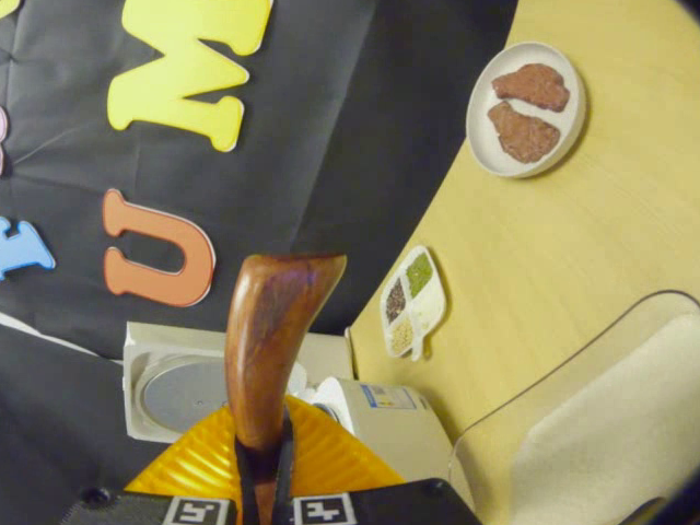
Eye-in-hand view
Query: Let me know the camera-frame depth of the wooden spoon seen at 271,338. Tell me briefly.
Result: Estimated at 8.5 centimetres.
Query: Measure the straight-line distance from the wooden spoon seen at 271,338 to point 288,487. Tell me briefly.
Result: Around 4.5 centimetres, point to point.
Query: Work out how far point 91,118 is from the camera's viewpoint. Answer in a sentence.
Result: The depth is 48.9 centimetres.
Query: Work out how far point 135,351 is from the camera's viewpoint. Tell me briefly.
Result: Looks like 28.0 centimetres.
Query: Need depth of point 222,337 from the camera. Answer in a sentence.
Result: I'd say 32.6 centimetres.
